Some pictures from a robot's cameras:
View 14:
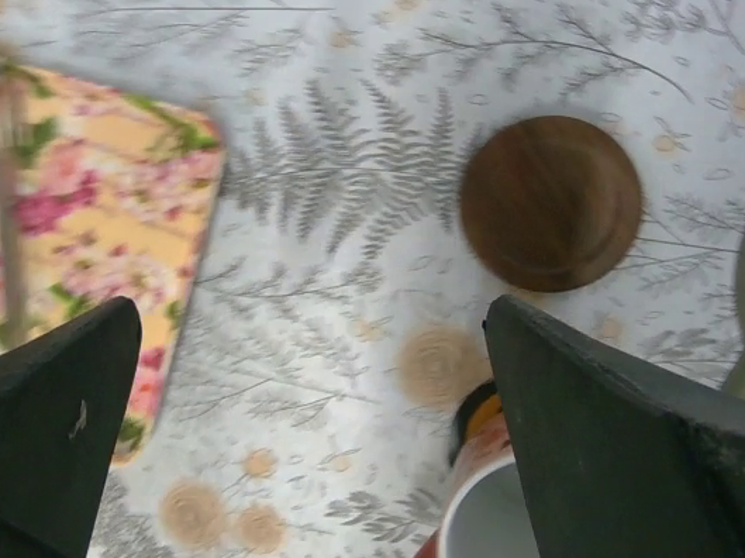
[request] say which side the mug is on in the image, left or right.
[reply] right
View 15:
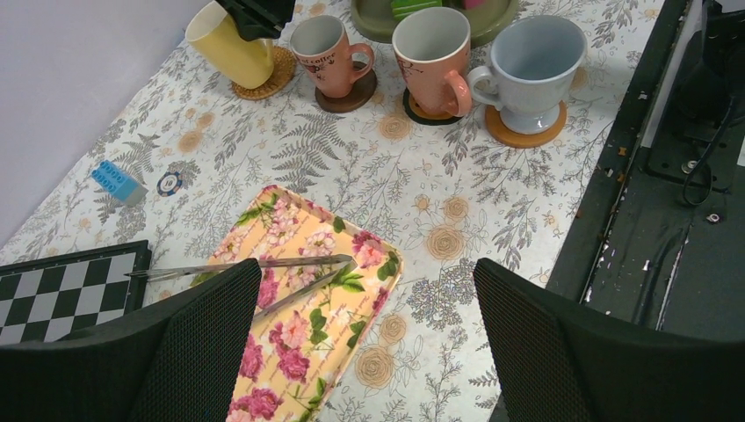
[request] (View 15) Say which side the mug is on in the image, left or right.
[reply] right
